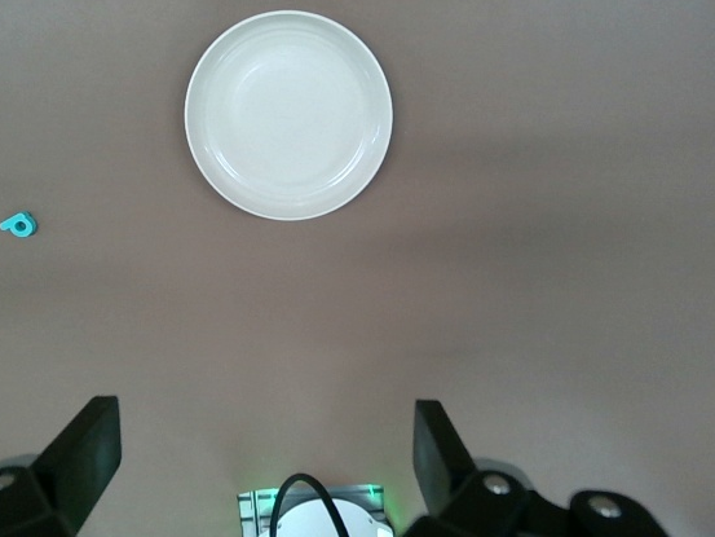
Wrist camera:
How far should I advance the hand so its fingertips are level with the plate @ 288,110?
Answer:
34.9 cm
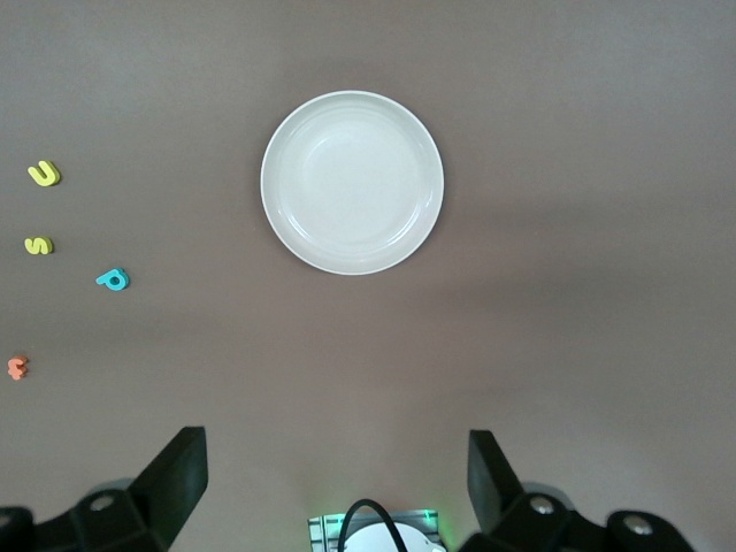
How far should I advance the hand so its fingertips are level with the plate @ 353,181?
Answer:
35.4 cm
